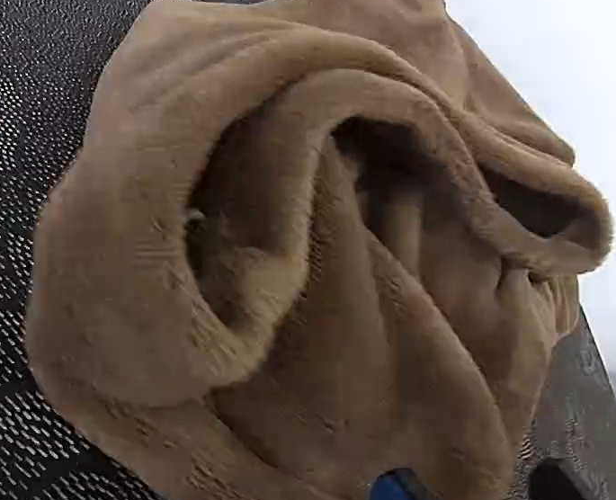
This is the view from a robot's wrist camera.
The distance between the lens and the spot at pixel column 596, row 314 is 979 mm.
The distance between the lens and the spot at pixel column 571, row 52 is 665 mm.
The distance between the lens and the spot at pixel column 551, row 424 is 445 mm.
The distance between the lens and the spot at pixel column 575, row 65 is 677 mm.
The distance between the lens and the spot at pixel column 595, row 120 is 729 mm.
